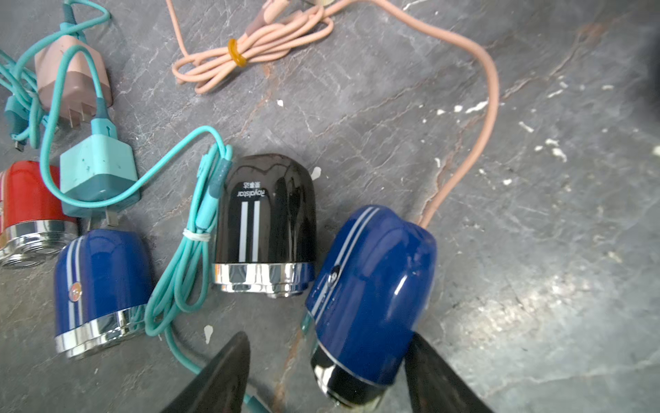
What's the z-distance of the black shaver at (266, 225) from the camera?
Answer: 0.113m
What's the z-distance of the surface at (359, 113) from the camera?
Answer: 0.143m
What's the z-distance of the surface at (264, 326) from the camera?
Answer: 0.140m
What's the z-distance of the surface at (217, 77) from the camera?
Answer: 0.165m
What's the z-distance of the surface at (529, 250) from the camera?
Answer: 0.113m
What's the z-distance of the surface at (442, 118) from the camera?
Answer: 0.131m
